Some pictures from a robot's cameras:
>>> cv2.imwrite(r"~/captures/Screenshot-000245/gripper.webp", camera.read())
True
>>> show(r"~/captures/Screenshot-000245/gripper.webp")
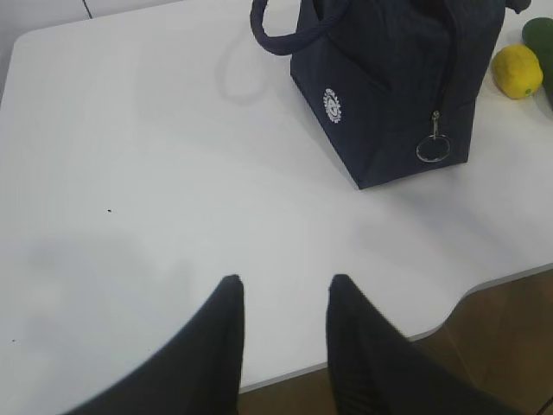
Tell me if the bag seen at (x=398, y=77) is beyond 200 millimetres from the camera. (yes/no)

yes

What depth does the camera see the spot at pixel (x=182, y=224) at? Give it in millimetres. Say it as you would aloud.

four hundred twenty-two millimetres

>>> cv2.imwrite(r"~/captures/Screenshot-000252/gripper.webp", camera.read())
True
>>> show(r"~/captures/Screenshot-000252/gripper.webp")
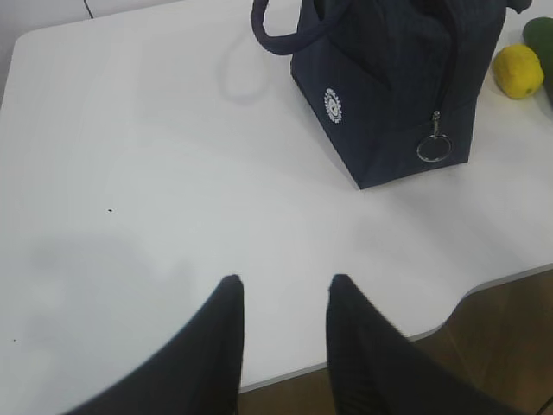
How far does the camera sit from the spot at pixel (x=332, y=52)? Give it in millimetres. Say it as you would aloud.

three hundred ninety-five millimetres

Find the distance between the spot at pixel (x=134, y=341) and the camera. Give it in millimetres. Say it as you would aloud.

three hundred fifty-three millimetres

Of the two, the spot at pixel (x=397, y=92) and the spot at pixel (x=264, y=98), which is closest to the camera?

the spot at pixel (x=397, y=92)

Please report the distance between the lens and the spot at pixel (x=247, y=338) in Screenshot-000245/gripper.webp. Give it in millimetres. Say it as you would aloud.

three hundred fifty-one millimetres

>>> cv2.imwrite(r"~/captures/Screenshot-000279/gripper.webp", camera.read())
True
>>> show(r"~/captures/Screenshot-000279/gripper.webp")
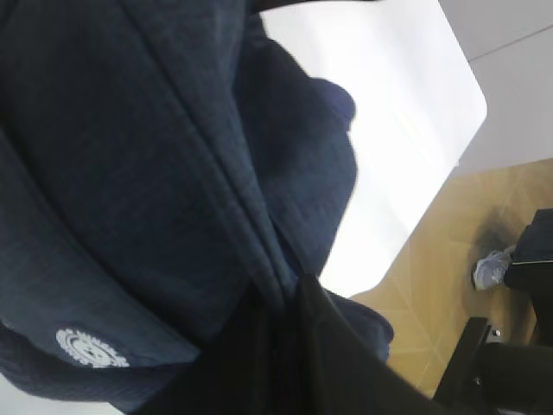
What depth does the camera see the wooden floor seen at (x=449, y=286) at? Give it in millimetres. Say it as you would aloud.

one thousand eight hundred ninety millimetres

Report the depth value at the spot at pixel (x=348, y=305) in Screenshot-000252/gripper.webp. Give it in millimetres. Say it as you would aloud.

ninety-nine millimetres

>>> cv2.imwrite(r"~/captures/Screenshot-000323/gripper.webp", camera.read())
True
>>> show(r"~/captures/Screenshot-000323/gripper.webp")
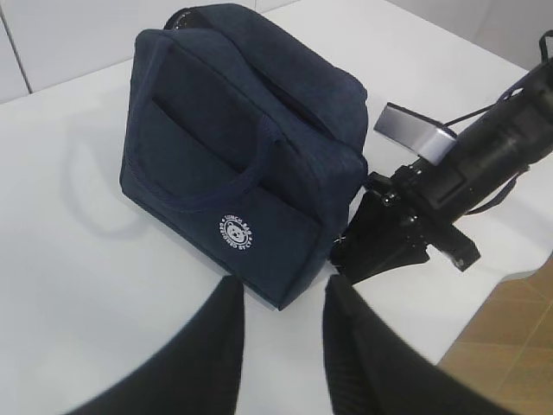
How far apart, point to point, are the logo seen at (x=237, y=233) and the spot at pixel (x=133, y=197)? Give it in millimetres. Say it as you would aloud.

one hundred fifty-three millimetres

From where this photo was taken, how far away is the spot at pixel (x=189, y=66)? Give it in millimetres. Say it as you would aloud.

three hundred twenty-five millimetres

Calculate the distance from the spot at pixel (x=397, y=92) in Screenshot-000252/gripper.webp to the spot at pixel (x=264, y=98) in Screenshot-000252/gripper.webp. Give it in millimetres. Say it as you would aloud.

two hundred twenty-two millimetres

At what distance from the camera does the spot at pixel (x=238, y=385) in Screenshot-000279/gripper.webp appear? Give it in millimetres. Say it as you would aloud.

sixty-eight millimetres

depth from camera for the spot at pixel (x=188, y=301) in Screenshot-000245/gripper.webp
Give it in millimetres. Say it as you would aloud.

three hundred seventy-two millimetres

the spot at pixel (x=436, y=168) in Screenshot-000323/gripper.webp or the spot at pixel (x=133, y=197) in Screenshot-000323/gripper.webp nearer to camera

the spot at pixel (x=436, y=168) in Screenshot-000323/gripper.webp

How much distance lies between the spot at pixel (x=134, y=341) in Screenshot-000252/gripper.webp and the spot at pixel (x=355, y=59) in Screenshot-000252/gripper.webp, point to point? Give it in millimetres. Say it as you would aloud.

three hundred millimetres

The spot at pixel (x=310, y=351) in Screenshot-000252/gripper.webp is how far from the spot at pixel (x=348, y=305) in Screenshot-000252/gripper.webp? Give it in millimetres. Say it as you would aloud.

two hundred sixty-four millimetres

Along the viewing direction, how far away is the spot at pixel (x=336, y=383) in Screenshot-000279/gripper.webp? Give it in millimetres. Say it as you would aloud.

sixty-nine millimetres

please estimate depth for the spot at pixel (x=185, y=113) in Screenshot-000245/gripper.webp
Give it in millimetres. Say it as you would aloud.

five hundred twenty-four millimetres

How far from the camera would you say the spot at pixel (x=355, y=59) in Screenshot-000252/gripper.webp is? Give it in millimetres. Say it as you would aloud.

three hundred sixty-five millimetres

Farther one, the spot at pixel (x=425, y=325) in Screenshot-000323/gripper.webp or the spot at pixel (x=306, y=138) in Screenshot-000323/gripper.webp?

the spot at pixel (x=425, y=325) in Screenshot-000323/gripper.webp

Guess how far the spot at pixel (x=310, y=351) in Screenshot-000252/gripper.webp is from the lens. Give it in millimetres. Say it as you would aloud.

three hundred forty-three millimetres

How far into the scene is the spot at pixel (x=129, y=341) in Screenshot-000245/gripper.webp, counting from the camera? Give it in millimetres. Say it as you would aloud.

three hundred fifty-three millimetres

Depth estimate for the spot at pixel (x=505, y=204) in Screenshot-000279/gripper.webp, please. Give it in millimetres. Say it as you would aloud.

two thousand three hundred twenty-three millimetres

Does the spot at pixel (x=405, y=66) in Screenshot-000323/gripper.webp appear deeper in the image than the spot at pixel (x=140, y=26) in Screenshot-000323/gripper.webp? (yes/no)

yes

